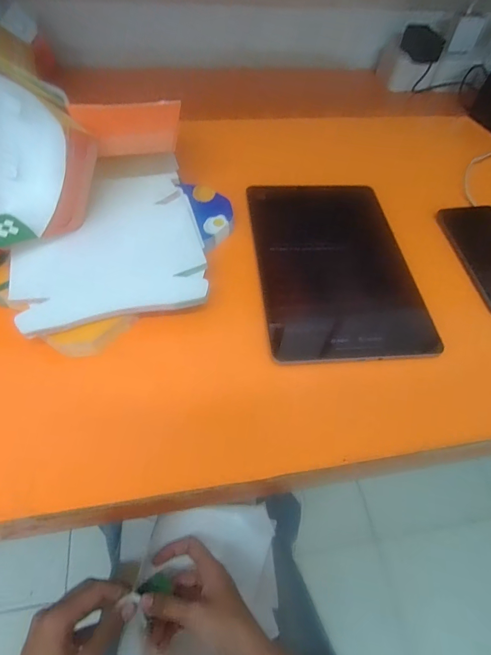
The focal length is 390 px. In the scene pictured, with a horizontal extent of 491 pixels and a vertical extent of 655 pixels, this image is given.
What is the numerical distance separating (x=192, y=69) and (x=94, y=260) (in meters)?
0.542

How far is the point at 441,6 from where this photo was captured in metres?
0.625

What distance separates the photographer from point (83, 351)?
0.344 metres

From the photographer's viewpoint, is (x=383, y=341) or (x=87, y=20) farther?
(x=87, y=20)

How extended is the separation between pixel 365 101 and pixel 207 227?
511 mm

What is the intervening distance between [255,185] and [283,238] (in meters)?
0.102

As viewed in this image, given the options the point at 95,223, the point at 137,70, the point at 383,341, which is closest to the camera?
the point at 383,341

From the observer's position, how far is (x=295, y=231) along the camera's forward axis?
437mm

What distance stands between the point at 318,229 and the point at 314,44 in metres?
0.491

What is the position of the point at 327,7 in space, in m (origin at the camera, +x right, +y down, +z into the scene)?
(0.143, -0.560, 0.676)

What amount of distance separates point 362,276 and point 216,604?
338mm

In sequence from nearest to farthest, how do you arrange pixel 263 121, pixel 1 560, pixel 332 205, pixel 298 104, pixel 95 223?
1. pixel 95 223
2. pixel 332 205
3. pixel 263 121
4. pixel 298 104
5. pixel 1 560

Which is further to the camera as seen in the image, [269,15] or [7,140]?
[269,15]

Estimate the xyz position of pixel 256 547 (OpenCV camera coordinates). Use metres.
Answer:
(0.013, 0.248, 0.435)

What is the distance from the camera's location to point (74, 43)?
624 millimetres

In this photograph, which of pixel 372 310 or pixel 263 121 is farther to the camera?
pixel 263 121

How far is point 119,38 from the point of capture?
0.650m

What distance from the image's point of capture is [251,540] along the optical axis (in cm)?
43.7

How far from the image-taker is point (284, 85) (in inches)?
29.48

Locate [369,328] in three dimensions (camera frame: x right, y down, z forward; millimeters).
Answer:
(117, 1, 365)

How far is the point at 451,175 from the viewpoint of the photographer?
0.507 meters

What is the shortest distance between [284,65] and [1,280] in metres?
0.658

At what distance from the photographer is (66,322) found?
335 mm
